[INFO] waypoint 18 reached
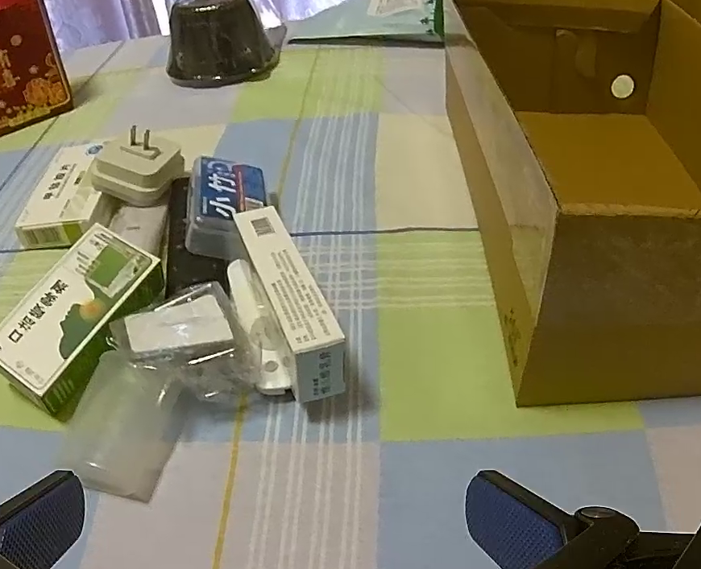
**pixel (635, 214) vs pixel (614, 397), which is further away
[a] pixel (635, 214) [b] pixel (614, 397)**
[b] pixel (614, 397)

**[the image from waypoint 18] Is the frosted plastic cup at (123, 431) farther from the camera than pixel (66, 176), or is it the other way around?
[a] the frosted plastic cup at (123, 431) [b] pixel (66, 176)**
[b] pixel (66, 176)

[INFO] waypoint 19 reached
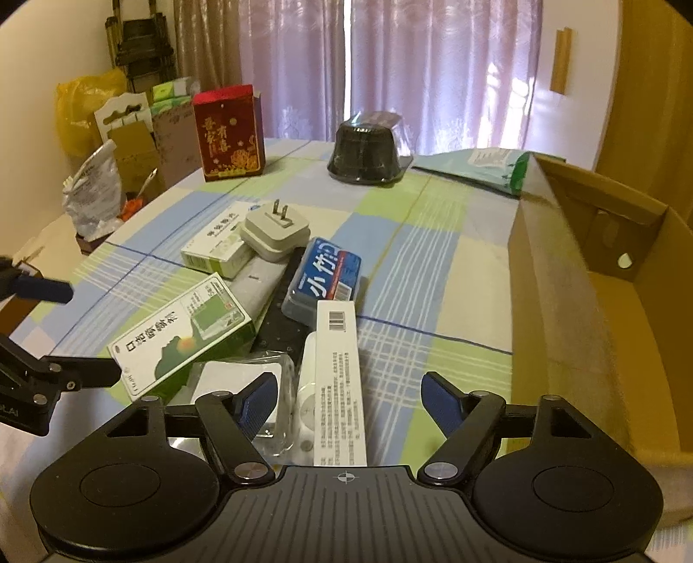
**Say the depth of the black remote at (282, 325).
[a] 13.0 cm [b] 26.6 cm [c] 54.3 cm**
[b] 26.6 cm

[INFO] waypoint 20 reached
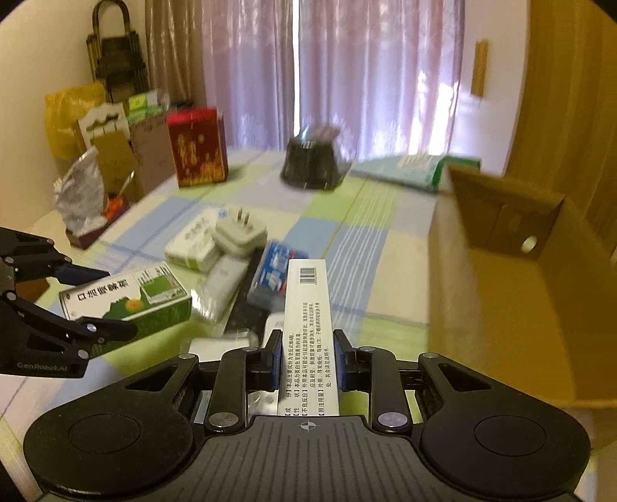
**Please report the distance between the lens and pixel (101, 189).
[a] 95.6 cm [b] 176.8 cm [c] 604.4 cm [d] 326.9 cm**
[a] 95.6 cm

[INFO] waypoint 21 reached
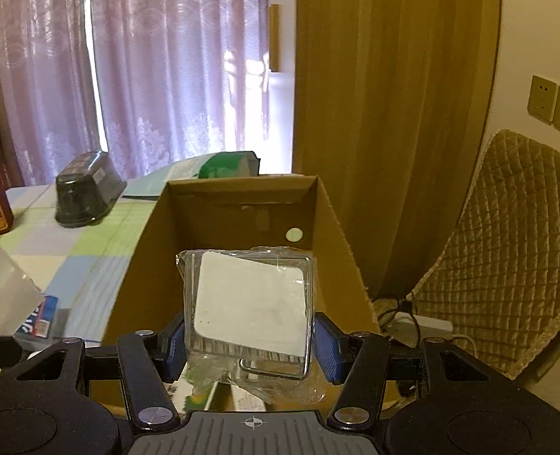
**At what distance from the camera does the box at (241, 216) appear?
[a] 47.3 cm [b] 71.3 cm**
[a] 47.3 cm

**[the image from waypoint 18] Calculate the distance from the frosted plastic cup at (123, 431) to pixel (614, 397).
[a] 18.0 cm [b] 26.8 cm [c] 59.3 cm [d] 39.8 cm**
[b] 26.8 cm

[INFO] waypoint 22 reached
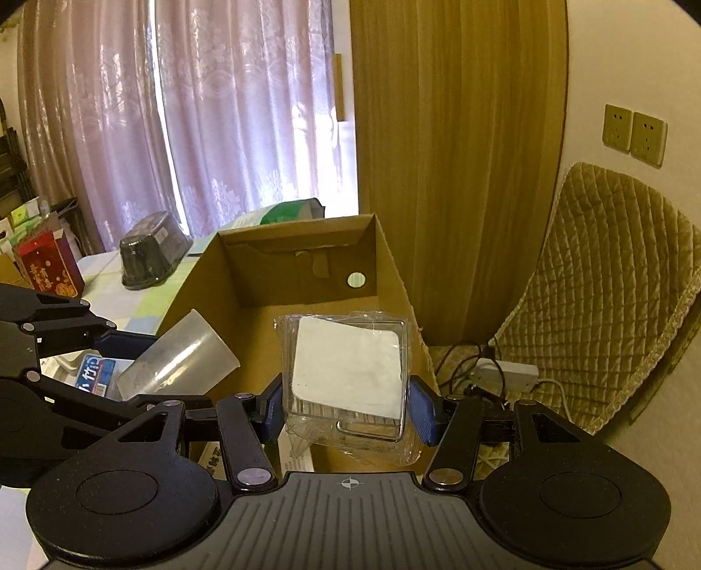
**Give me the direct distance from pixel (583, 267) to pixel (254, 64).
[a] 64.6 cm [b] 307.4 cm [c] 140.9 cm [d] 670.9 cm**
[c] 140.9 cm

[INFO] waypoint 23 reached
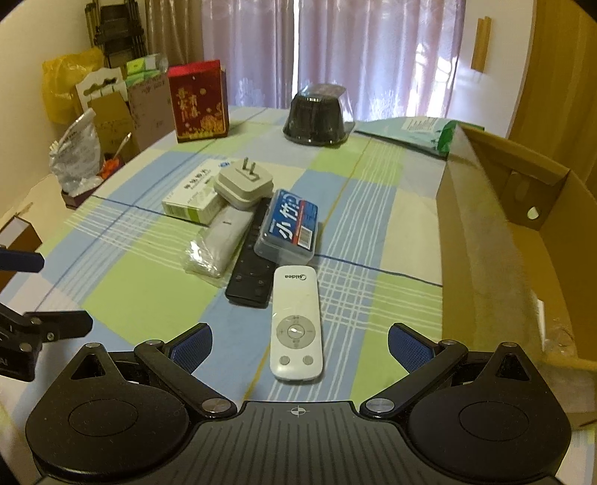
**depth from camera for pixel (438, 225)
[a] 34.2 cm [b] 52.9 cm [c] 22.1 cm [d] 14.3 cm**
[a] 34.2 cm

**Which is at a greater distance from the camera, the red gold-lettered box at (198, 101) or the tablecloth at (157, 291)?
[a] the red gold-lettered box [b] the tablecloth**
[a] the red gold-lettered box

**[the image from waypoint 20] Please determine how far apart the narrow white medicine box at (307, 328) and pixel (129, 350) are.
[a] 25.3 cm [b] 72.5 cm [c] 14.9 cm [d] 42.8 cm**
[a] 25.3 cm

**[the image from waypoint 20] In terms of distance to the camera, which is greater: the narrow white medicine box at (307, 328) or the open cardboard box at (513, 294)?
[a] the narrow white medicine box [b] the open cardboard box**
[b] the open cardboard box

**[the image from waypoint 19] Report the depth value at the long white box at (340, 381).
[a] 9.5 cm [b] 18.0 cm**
[b] 18.0 cm

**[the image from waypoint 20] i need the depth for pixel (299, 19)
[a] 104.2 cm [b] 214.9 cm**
[a] 104.2 cm

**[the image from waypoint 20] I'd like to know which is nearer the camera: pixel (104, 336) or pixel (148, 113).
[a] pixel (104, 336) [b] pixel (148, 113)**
[a] pixel (104, 336)

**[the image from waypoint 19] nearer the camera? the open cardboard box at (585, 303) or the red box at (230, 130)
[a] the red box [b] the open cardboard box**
[b] the open cardboard box

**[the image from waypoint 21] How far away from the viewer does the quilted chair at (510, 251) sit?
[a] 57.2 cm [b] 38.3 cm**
[a] 57.2 cm

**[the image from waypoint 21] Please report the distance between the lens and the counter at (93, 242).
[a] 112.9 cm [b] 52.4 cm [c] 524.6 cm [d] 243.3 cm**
[b] 52.4 cm

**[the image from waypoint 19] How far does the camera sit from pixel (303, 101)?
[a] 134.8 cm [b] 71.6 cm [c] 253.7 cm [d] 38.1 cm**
[a] 134.8 cm

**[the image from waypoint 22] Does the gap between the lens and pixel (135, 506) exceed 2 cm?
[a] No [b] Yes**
[b] Yes

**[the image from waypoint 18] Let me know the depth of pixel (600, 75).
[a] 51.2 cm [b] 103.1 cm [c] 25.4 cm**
[a] 51.2 cm

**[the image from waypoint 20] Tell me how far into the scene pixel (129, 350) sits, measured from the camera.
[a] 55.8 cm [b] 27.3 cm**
[b] 27.3 cm

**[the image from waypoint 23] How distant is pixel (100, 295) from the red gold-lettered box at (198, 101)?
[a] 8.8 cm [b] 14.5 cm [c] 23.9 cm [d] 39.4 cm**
[d] 39.4 cm

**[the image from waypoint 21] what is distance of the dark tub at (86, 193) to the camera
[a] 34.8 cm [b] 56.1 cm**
[b] 56.1 cm

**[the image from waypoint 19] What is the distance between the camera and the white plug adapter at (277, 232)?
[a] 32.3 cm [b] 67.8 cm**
[a] 32.3 cm

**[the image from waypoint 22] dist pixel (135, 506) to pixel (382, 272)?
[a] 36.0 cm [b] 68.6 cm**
[a] 36.0 cm

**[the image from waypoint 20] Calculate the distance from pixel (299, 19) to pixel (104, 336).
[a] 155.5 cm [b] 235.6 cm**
[a] 155.5 cm

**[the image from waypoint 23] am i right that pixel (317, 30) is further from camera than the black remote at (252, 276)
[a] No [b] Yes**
[b] Yes

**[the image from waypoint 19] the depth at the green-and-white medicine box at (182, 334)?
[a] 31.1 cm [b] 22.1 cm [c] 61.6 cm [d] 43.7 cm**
[b] 22.1 cm

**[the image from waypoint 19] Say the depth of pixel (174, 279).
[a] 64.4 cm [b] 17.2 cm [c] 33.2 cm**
[c] 33.2 cm

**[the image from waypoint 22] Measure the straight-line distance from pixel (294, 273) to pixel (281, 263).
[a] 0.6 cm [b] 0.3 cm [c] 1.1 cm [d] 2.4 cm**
[d] 2.4 cm

